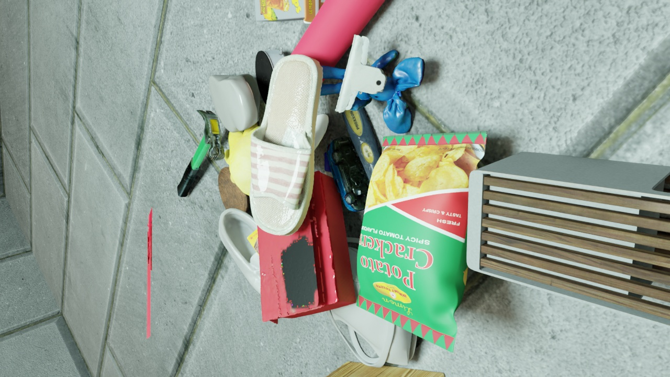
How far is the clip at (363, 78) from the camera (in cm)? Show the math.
Edge pixels: (361, 35), (340, 112)
Physical span parallel to the image plane: about 10.5 cm
Span in the image = sqrt((361 - 340)^2 + (112 - 35)^2) = 80 px
Focal length: about 480 px
Depth = focal length * physical span / span in the image = 480 * 10.5 / 80 = 63.0 cm
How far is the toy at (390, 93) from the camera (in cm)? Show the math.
Edge pixels: (322, 84), (420, 84)
Physical span parallel to the image plane: about 13.9 cm
Span in the image = 420 - 322 = 98 px
Depth = focal length * physical span / span in the image = 480 * 13.9 / 98 = 68.1 cm
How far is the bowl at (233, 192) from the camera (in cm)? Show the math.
Edge pixels: (219, 171), (247, 211)
Physical span parallel to the image plane: about 10.4 cm
Span in the image = sqrt((247 - 219)^2 + (211 - 171)^2) = 49 px
Depth = focal length * physical span / span in the image = 480 * 10.4 / 49 = 101.9 cm
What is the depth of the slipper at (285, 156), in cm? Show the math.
Edge pixels: (291, 54), (276, 235)
Physical span parallel to the image plane: about 25.9 cm
Span in the image = sqrt((291 - 276)^2 + (235 - 54)^2) = 182 px
Depth = focal length * physical span / span in the image = 480 * 25.9 / 182 = 68.3 cm
